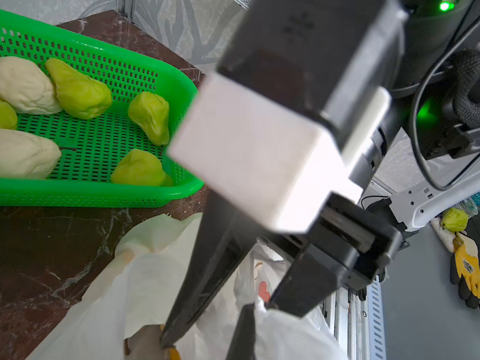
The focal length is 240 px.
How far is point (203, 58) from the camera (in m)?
0.712
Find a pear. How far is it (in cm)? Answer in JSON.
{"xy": [84, 96], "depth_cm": 36.3}
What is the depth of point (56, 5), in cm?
50.5
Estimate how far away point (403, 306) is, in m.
0.539
